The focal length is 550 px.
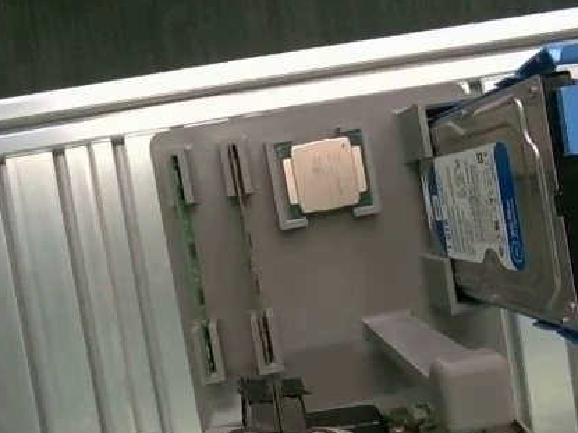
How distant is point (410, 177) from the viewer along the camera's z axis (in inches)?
14.28

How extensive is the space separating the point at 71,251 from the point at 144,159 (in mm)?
77

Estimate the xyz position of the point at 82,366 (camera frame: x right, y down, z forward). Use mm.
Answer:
(-136, 100, 351)

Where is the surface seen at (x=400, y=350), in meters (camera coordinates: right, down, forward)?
(0.058, 0.070, 0.289)

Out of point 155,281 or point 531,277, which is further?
point 155,281

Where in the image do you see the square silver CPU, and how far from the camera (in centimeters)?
(323,177), 34.4 centimeters

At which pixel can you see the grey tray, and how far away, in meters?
(361, 283), 0.360 meters

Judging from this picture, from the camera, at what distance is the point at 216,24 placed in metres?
1.189

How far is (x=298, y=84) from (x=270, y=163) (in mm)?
62

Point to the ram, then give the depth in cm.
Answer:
(247, 254), 35.2 cm

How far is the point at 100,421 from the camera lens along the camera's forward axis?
0.353 metres

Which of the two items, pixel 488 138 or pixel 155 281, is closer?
pixel 488 138

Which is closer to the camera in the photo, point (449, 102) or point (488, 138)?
point (488, 138)

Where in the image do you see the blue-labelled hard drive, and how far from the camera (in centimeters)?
(507, 219), 25.6 centimeters

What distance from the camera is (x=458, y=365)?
22.7 centimetres

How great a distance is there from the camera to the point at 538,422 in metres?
0.380

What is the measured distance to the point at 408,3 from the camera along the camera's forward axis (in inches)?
48.76

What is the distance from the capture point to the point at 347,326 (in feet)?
1.178

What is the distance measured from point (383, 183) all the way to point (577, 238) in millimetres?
154

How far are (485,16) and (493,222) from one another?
1.139 meters

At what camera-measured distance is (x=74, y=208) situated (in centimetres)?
35.2
